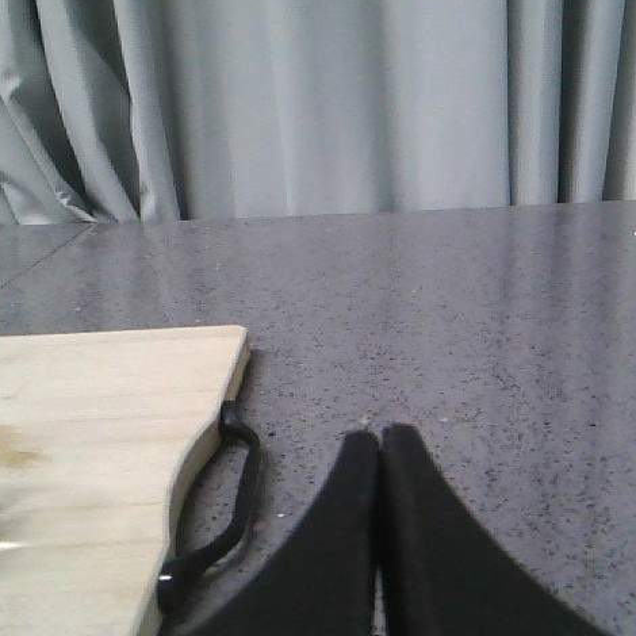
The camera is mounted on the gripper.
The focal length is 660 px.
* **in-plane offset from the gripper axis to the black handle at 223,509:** left: 0.062m, down: 0.098m
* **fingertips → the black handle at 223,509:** 0.165m
